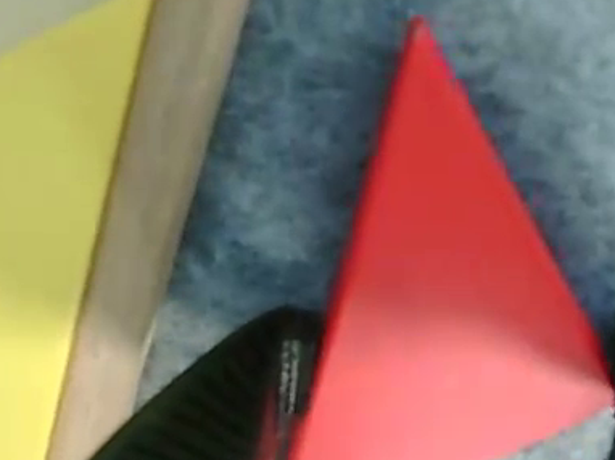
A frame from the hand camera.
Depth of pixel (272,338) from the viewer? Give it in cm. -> 10.9 cm
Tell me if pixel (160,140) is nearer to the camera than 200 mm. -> Yes
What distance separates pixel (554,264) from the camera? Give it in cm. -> 10.0 cm
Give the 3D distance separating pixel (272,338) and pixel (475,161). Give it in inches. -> 1.6 in
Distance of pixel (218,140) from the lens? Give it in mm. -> 107 mm
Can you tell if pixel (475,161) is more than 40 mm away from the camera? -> Yes
